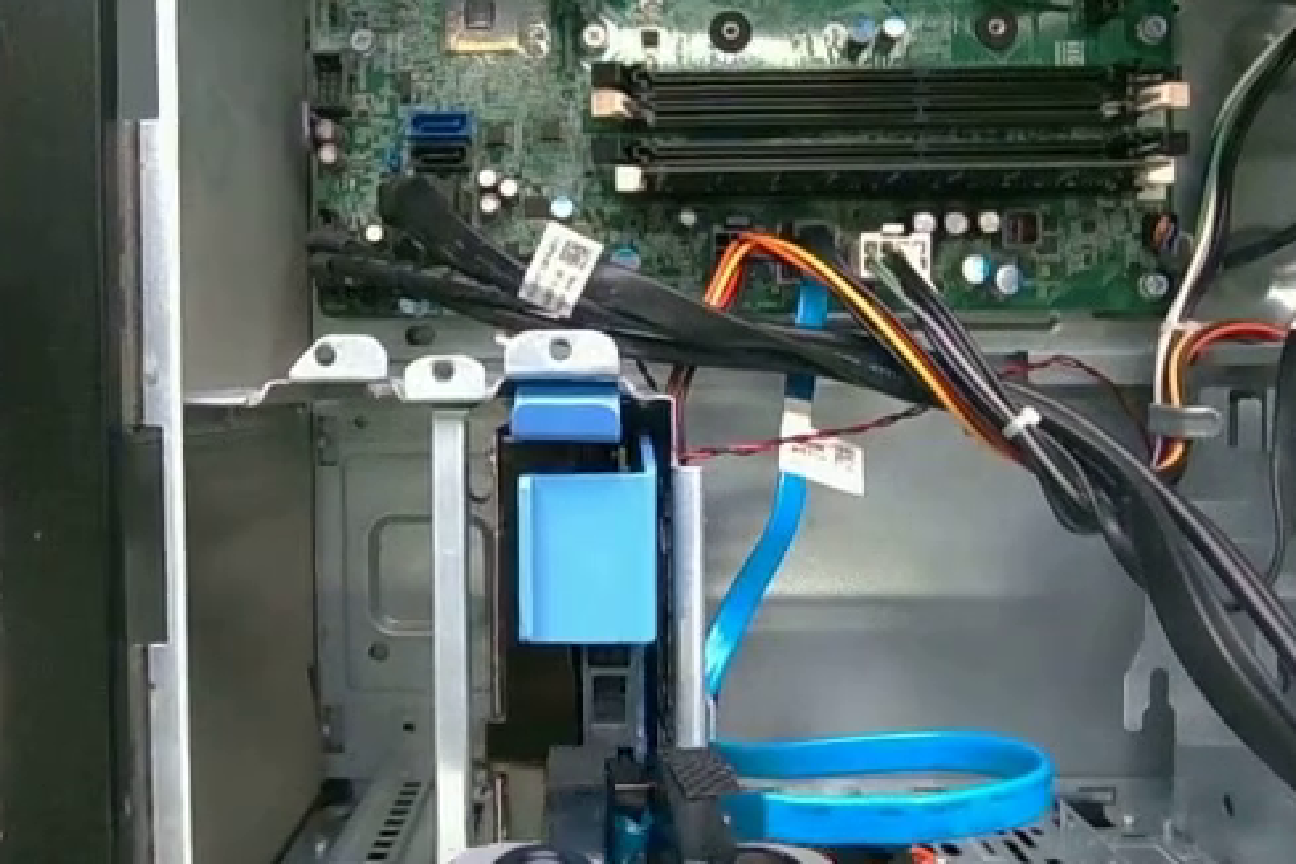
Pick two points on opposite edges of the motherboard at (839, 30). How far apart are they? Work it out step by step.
Physical size ≈ 24.1 cm
Endpoints: (314, 30), (1172, 30)
Size in the image = 1172 − 314 = 858 px
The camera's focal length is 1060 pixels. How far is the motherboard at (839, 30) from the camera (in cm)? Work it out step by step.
Distance from the camera = focal length × physical size / size in the image = 1060 × 24.1 / 858 = 29.8 cm
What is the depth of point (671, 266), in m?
0.297
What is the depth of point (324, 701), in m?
0.317
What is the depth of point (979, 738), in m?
0.181
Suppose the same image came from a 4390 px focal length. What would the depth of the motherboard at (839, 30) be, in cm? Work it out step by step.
Distance from the camera = focal length × physical size / size in the image = 4390 × 24.1 / 858 = 123.3 cm
